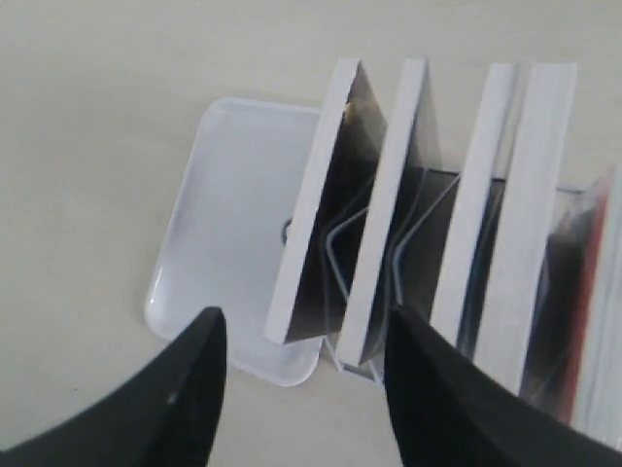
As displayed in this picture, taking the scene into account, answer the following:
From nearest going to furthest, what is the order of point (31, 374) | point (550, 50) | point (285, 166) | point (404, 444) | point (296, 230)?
point (404, 444) → point (296, 230) → point (550, 50) → point (285, 166) → point (31, 374)

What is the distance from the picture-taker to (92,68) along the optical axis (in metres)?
0.616

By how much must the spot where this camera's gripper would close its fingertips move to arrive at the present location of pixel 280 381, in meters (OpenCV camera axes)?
(-0.025, 0.118, 0.308)

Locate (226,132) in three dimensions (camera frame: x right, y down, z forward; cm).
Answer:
(-8.9, -8.7, 51.6)

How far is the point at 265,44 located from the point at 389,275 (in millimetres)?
368

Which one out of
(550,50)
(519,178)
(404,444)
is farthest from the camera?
(550,50)

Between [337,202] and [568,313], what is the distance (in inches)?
4.63

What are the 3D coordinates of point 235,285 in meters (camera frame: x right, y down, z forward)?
(-0.073, 0.071, 0.471)

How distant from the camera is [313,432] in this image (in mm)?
414

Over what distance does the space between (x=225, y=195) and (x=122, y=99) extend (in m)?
0.201

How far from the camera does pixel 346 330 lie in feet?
0.680

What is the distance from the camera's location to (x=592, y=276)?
18.1 centimetres

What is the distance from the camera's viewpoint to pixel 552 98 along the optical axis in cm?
19.8

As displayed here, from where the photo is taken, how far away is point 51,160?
60.7 centimetres

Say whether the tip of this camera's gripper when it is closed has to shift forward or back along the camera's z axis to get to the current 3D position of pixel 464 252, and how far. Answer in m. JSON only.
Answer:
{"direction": "forward", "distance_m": 0.079}

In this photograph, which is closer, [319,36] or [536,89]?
[536,89]

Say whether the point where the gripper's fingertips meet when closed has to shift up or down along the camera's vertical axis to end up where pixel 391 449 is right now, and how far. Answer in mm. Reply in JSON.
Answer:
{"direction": "down", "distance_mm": 158}

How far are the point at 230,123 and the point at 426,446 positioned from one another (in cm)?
46.3

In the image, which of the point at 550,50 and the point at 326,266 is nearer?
the point at 326,266

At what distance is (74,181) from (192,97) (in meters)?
0.182

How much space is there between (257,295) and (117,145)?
26.4 cm

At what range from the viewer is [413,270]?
26.5 centimetres

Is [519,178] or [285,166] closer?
[519,178]

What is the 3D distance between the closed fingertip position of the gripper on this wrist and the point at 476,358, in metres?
0.095

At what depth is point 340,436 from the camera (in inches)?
15.93

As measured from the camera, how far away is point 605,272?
17.8 centimetres

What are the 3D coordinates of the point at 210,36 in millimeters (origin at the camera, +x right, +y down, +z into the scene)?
(-114, -204, 555)
